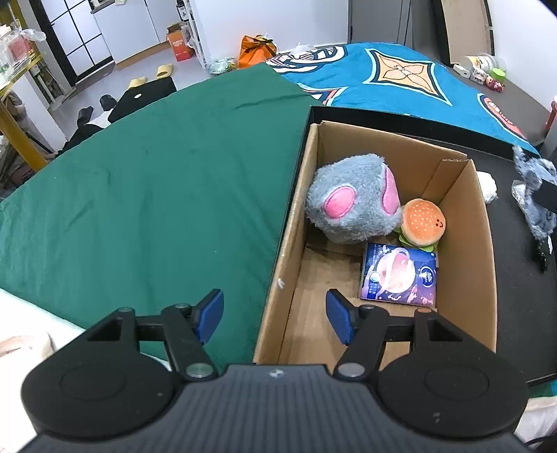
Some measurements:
blue patterned cloth (x, y): (400,77)
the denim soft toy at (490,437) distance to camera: no denim soft toy in view
green cloth position in the image: (139,195)
